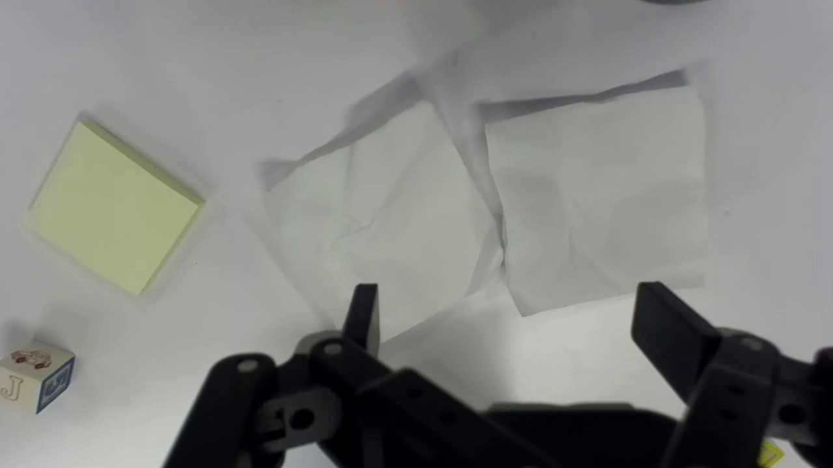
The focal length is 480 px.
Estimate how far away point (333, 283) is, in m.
0.308
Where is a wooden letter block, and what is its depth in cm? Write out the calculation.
Position in the image: (36, 377)
Edge pixels: (25, 410), (42, 342)
Size in the image = √((42 - 25)² + (410 - 342)²) = 70 px
Physical size ≈ 4.4 cm
Depth = focal length · physical size / size in the image = 480 · 4.4 / 70 = 30.2 cm
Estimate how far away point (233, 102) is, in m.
0.272
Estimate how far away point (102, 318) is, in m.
0.324
